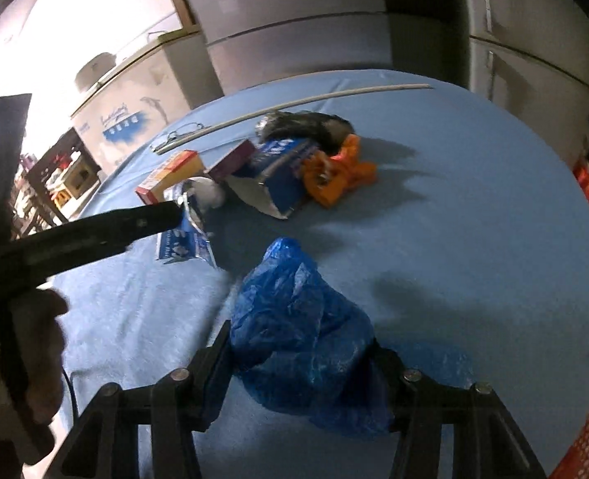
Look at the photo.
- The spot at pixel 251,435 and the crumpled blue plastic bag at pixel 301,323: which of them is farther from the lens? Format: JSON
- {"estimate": "spot at pixel 251,435"}
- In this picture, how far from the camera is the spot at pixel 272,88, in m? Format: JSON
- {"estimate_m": 0.542}
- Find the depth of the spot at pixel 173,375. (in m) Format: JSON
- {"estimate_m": 0.069}
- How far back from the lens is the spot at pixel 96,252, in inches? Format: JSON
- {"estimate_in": 3.2}
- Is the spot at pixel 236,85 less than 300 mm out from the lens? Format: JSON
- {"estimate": false}
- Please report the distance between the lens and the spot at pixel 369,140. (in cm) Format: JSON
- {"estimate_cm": 28.4}
